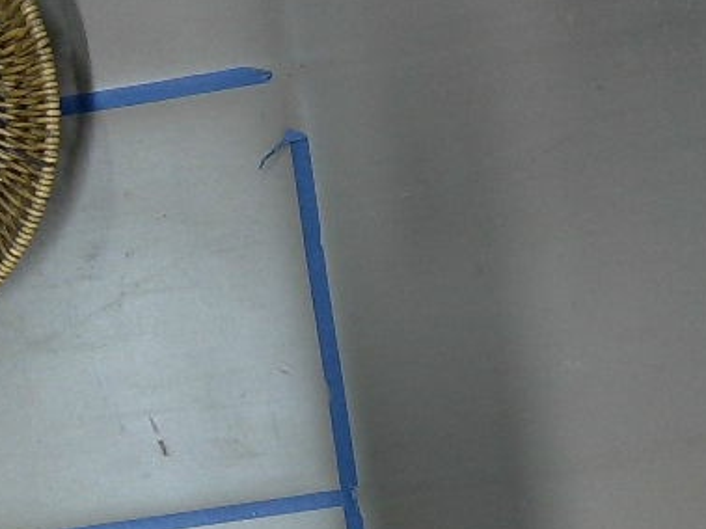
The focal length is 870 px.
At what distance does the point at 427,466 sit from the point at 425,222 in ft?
0.448

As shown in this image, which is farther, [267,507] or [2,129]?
[267,507]

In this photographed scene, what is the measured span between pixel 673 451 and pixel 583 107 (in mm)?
199

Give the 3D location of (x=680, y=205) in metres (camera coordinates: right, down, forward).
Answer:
(0.173, -0.031, 0.473)

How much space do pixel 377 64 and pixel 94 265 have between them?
0.181m

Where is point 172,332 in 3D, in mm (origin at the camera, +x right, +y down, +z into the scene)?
(-98, 37, 465)

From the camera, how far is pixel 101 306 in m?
0.460

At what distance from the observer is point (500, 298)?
0.474m

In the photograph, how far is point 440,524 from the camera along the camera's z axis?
49.0 centimetres

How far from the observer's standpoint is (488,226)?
46.8cm

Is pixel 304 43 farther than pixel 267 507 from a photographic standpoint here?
No

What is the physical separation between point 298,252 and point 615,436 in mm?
205

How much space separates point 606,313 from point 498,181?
0.309 feet

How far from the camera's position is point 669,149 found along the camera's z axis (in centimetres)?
46.8

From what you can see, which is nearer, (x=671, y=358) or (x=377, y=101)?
(x=377, y=101)

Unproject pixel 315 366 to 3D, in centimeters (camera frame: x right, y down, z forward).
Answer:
(-2.0, 5.6, 47.3)

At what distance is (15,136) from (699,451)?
40.7 centimetres

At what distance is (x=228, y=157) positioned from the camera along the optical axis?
454 millimetres

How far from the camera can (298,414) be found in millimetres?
476

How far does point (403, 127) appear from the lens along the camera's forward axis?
0.458 meters

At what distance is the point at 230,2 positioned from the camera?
17.40 inches
